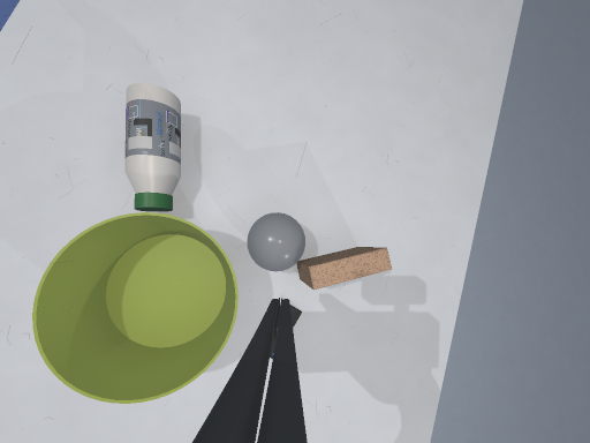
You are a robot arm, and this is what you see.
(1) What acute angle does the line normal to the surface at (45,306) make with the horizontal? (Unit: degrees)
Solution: 11
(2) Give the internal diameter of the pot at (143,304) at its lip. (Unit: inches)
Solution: 5.2
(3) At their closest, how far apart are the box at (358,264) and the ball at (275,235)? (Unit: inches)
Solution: 0.2
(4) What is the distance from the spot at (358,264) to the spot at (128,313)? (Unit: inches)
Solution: 8.6
